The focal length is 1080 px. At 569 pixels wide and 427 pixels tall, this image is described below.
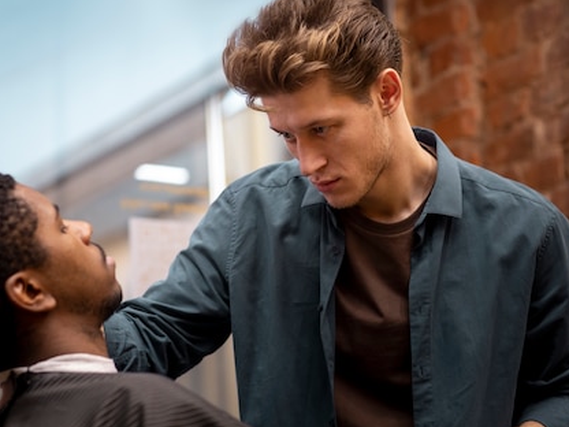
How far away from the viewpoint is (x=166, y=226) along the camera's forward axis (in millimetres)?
2633

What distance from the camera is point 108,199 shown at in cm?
257

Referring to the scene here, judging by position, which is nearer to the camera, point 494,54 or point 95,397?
point 95,397

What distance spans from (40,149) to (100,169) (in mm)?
148

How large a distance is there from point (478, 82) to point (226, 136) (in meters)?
0.74

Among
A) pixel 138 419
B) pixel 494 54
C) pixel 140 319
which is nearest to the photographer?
pixel 138 419

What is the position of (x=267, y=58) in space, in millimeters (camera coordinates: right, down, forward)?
(-25, -228, 1593)

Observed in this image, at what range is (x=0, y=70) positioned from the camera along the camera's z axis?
2.47 metres

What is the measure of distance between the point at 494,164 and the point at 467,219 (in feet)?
4.14

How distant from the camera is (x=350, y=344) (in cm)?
164

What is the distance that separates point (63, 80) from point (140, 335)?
3.71 feet

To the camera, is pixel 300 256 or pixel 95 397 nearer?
pixel 95 397

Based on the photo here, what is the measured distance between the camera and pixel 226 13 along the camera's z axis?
2843mm

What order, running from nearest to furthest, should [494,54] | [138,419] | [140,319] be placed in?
[138,419] < [140,319] < [494,54]

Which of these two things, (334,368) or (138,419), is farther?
(334,368)

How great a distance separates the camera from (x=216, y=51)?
9.19ft

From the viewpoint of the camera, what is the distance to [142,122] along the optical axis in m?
2.66

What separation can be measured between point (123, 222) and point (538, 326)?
1.20 metres

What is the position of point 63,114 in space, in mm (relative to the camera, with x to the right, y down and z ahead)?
(-520, -233, 2550)

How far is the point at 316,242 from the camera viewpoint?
1724 millimetres

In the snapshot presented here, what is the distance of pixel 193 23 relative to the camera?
278 centimetres

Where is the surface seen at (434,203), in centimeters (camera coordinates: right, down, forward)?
(23, -2, 169)

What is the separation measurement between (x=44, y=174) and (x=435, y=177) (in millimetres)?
1097
